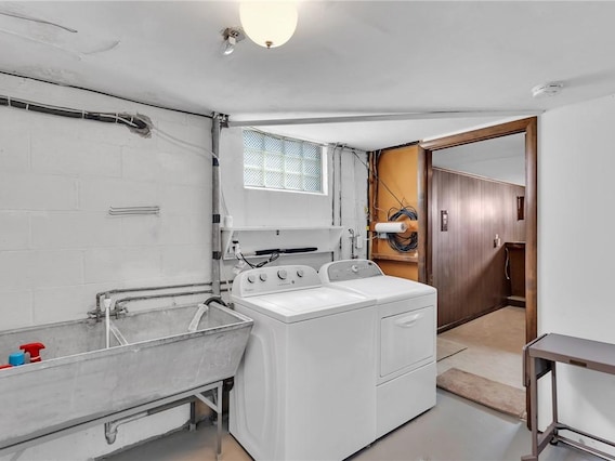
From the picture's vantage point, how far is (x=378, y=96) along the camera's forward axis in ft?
6.63

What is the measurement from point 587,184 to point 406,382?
178 centimetres

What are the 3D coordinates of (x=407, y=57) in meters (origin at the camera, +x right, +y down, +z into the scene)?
(0.47, -0.81, 1.53)

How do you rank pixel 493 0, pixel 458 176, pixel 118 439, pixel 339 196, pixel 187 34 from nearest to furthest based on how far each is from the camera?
pixel 493 0, pixel 187 34, pixel 118 439, pixel 339 196, pixel 458 176

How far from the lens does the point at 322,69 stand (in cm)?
165

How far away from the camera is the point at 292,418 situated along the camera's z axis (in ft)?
6.02

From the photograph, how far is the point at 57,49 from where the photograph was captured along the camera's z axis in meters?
1.49

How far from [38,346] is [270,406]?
1.23 m

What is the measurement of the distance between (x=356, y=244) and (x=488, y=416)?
1.80m

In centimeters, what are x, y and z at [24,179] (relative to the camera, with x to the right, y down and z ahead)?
(-151, -27, 178)

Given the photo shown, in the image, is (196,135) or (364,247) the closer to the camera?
(196,135)

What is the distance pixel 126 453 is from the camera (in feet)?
6.78

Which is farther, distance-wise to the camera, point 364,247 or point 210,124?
point 364,247

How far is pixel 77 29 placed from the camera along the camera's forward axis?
1.32 m

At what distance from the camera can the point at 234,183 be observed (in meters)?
2.58

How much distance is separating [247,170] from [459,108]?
1654mm

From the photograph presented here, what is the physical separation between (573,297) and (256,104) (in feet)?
8.01

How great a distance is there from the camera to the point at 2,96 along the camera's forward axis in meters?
1.71

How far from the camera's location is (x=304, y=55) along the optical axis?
152cm

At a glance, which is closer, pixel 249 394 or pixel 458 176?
pixel 249 394

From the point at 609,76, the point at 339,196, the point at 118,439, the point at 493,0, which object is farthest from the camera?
the point at 339,196

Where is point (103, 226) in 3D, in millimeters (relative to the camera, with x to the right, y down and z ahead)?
(-1235, -23, 2014)

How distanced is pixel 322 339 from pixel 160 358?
2.82ft
